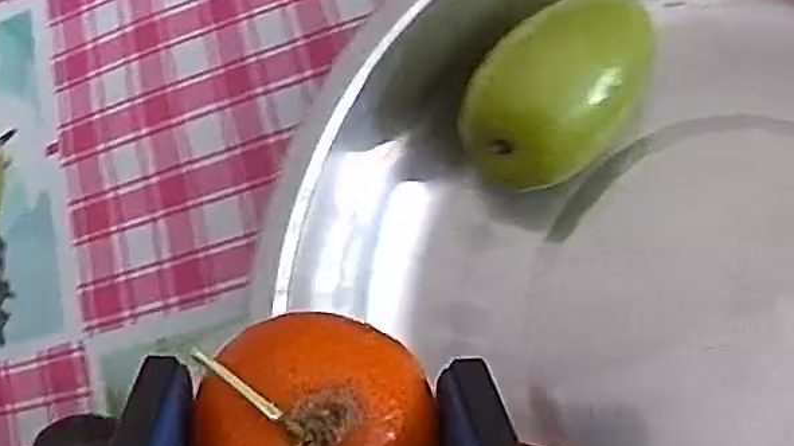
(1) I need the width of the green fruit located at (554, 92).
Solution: 3.5 centimetres.
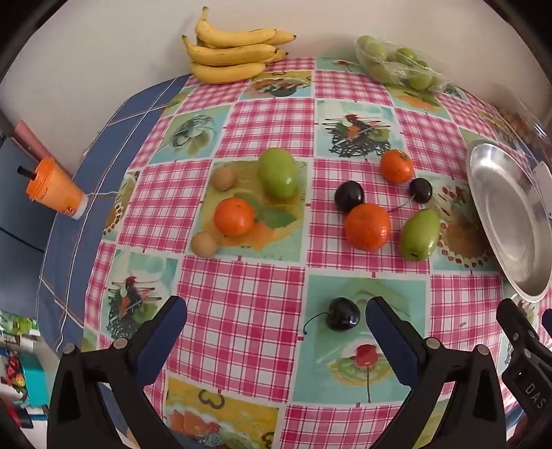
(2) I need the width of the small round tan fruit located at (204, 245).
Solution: 2.6 centimetres.
